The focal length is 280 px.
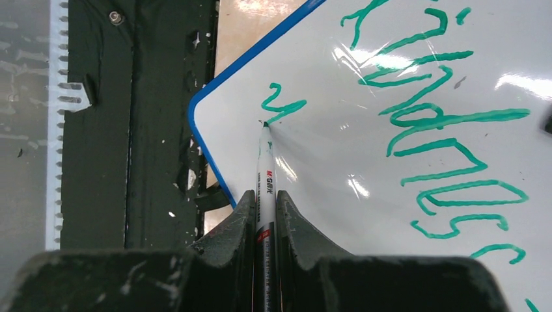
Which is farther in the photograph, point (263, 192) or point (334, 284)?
point (263, 192)

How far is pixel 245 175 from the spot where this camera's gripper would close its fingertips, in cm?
6.2

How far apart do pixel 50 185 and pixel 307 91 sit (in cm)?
23.0

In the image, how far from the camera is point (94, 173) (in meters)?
0.236

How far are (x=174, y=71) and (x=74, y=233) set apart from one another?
164 mm

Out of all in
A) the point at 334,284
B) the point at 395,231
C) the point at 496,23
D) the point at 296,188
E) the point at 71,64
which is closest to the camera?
the point at 334,284

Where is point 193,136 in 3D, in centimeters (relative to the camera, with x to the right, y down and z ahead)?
(-7.2, -1.9, 24.3)

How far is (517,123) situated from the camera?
11.7cm

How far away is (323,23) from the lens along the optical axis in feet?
0.480

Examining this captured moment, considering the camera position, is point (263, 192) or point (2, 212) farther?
point (2, 212)

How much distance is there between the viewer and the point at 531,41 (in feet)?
0.355

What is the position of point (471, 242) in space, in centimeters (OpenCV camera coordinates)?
(9.9, 4.3, 14.1)

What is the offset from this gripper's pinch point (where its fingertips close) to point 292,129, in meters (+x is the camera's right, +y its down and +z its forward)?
(0.014, -0.038, 0.026)

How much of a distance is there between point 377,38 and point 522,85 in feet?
0.205

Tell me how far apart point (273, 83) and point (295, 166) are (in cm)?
5.4

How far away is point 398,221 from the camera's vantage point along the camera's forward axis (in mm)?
158

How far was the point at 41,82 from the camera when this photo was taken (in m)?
0.227

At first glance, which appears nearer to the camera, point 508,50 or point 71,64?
point 508,50

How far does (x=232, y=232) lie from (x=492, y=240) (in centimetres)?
13.0

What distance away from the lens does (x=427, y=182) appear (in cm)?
14.3

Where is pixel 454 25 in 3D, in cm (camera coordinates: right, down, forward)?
(7.6, -5.7, 11.9)

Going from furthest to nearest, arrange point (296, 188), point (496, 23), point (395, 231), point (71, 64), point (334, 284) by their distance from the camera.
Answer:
point (71, 64) → point (296, 188) → point (395, 231) → point (496, 23) → point (334, 284)

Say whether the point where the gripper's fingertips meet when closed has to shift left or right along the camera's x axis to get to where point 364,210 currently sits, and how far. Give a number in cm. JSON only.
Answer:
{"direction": "right", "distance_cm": 5.6}

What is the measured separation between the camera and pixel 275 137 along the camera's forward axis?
184 millimetres

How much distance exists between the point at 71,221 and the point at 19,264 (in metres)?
0.058

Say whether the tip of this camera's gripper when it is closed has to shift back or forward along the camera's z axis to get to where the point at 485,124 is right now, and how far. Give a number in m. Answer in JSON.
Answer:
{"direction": "back", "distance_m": 0.026}

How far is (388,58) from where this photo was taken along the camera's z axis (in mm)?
135
